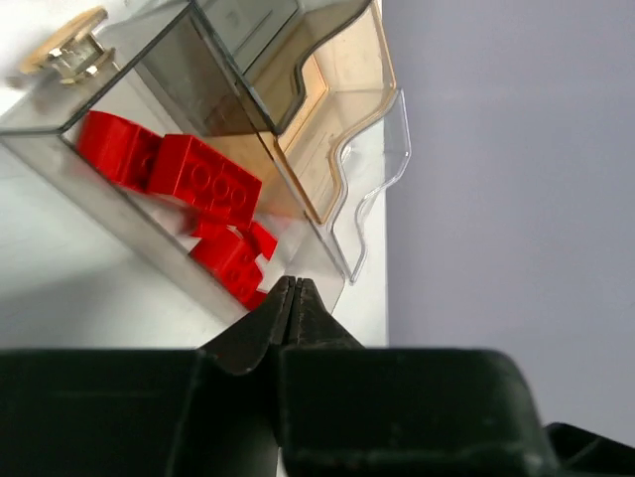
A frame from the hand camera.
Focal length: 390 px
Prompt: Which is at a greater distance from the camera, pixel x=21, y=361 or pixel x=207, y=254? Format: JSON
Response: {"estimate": "pixel x=207, y=254"}

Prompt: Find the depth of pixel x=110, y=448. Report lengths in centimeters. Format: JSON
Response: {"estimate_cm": 2.9}

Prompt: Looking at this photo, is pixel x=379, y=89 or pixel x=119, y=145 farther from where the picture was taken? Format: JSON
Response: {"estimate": "pixel x=379, y=89"}

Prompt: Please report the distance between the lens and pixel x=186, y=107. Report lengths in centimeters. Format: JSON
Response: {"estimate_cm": 22.1}

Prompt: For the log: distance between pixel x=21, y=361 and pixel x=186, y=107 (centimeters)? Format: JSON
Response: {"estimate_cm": 21.2}

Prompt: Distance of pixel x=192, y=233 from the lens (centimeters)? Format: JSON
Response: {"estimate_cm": 23.8}

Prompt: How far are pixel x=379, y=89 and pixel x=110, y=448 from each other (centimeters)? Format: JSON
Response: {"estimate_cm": 35.0}

